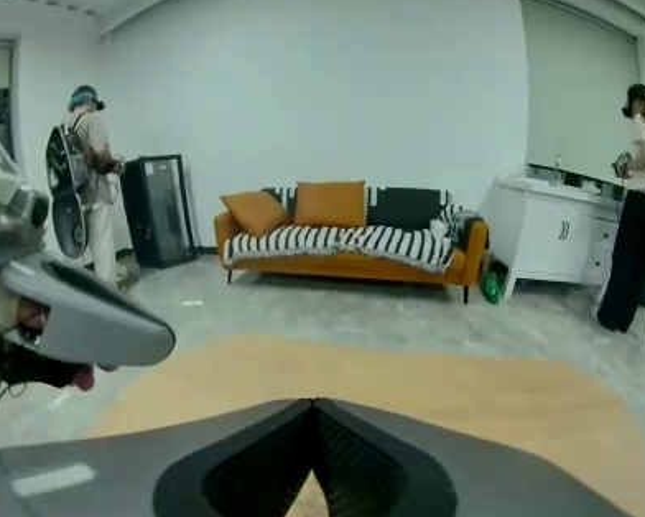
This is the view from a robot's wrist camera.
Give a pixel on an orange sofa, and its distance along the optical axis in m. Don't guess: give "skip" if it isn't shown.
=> 352,237, 1.46 m
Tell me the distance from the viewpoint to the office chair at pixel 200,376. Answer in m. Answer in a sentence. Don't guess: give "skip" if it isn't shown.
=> skip
